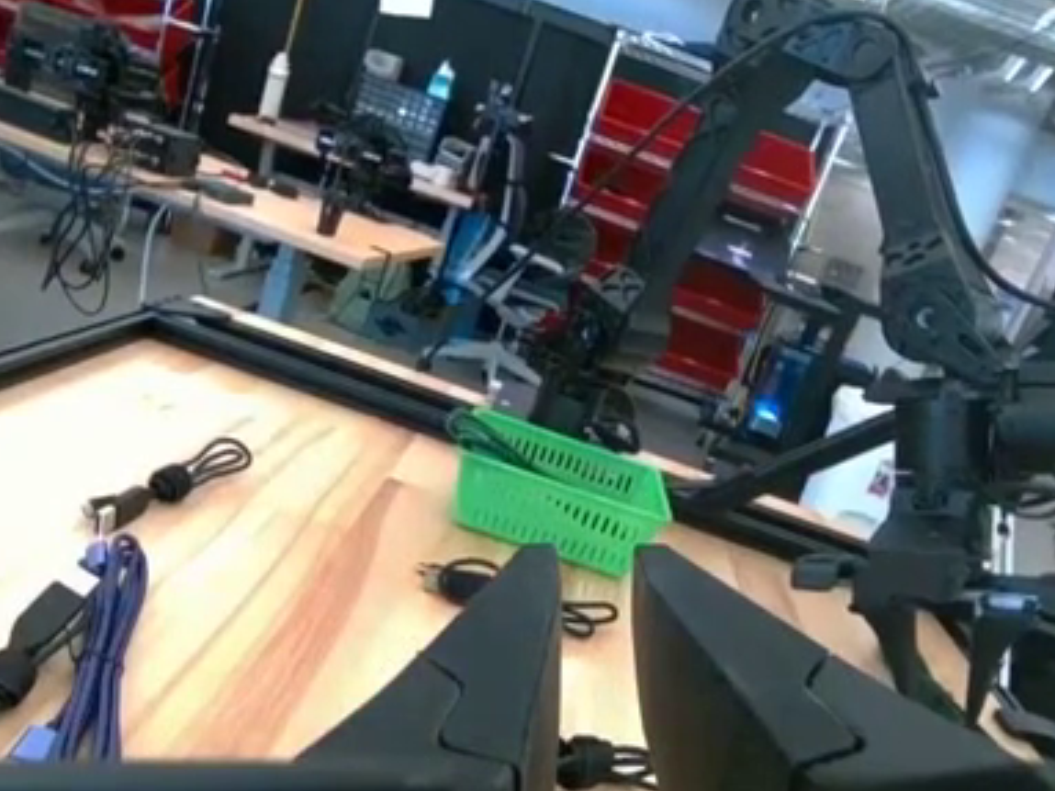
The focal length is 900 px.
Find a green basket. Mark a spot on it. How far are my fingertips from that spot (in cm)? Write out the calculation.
Where the fingertips would meet: pixel (602, 591), depth ≈ 11.0 cm
Green basket: pixel (588, 508), depth ≈ 59.6 cm
Ahead = object depth - fingertip depth = 59.6 - 11.0 = 48.6 cm
Right of the fingertips ≈ 3.5 cm
Down from the fingertips ≈ 3.0 cm
Distance = √(ahead² + right² + down²) = √(48.6² + 3.5² + 3.0²) = 48.8 cm
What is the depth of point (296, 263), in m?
2.11
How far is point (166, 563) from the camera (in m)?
0.45
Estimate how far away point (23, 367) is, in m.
0.60
